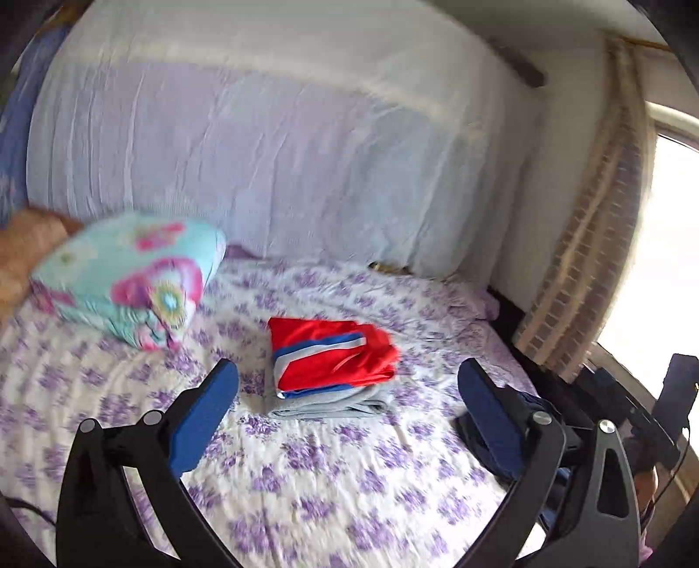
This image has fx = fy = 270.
Q: Is it the case that the folded grey garment is closer to the camera than point column 327, row 59? Answer yes or no.
A: Yes
Q: Let me know the depth of point column 539, row 124. I need it in m. Tell me briefly.
A: It's 0.76 metres away.
Q: Give the pixel coordinates of the purple-flowered sheet.
A: column 328, row 481
Q: Which is more close to camera, point column 453, row 320 or the flowered turquoise pillow? Tell me briefly.
A: The flowered turquoise pillow is in front.
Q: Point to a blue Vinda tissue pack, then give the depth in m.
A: I can't find the blue Vinda tissue pack in this picture.
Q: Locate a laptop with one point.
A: I can't see the laptop here.
